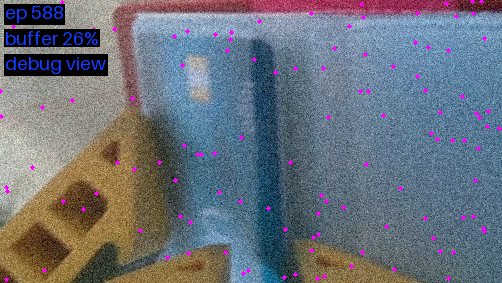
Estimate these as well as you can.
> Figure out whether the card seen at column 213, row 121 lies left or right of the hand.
left
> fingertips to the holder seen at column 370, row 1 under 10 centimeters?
yes
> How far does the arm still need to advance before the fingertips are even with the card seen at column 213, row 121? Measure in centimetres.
2.0
